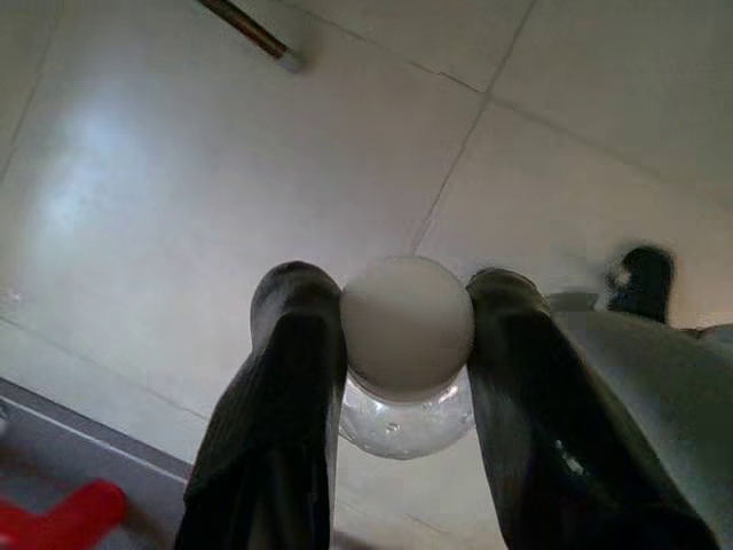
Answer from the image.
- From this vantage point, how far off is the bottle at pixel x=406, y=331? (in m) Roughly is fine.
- About 0.09 m.
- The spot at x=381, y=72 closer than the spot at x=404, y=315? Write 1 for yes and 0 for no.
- 0
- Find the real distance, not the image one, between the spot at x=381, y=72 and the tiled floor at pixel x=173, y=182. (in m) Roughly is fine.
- About 0.34 m.
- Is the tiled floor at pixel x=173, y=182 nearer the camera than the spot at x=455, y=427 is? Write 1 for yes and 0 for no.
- 0
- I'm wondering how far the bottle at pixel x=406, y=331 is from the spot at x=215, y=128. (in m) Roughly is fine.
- About 0.65 m.
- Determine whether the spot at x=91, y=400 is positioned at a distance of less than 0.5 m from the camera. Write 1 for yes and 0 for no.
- 0
